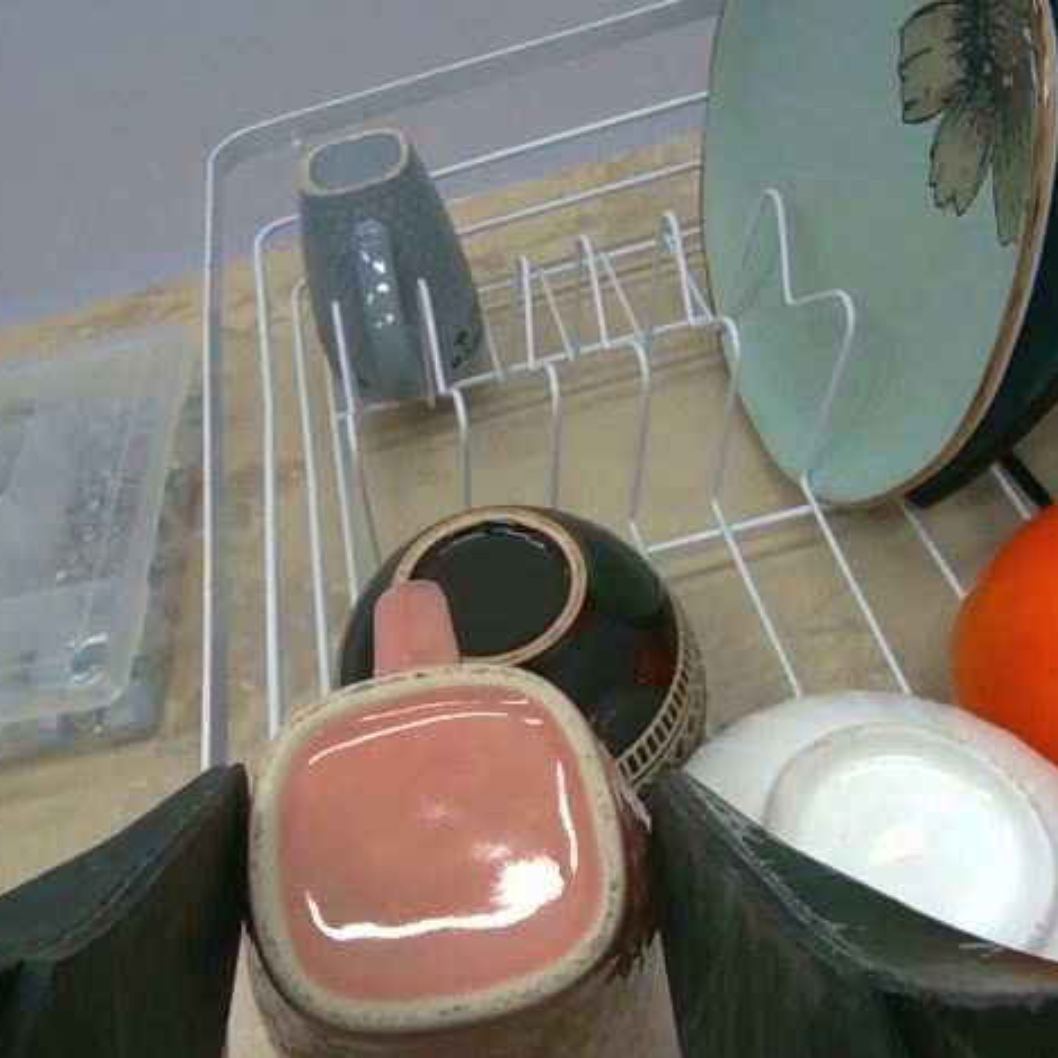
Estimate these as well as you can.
the mug @ <377, 224> longest visible dimension - 10.3 centimeters
gripper opening for the mug @ <377, 224> - 6.0 centimeters
distant one of the mug @ <377, 224>, the white bowl @ <880, 779> - the mug
the dish rack @ <596, 427> distance to camera - 40.6 centimeters
